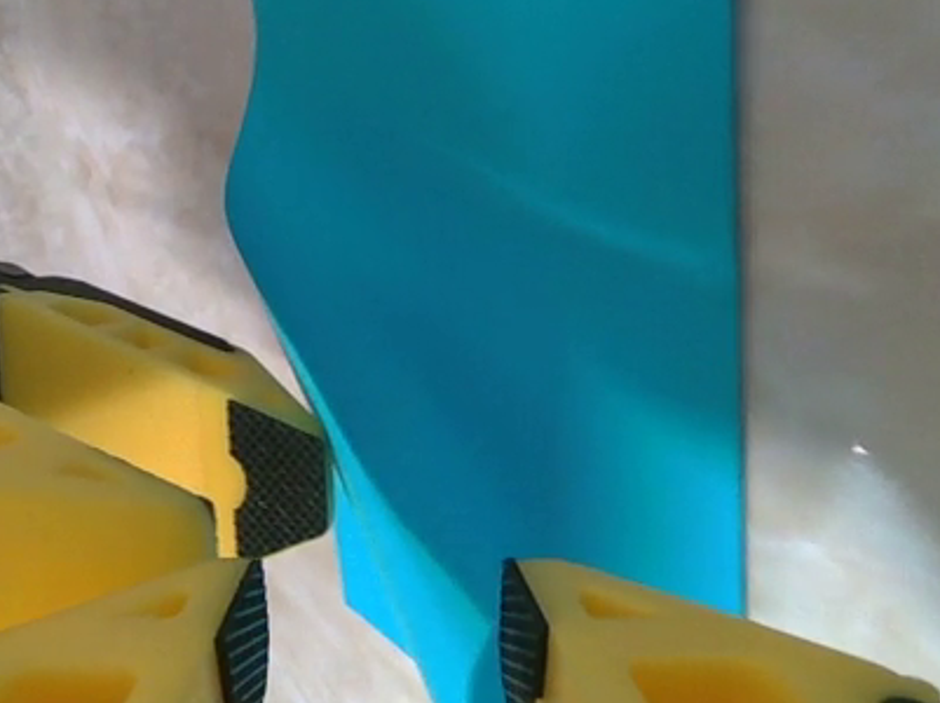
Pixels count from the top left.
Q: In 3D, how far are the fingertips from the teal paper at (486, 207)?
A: About 0.057 m.
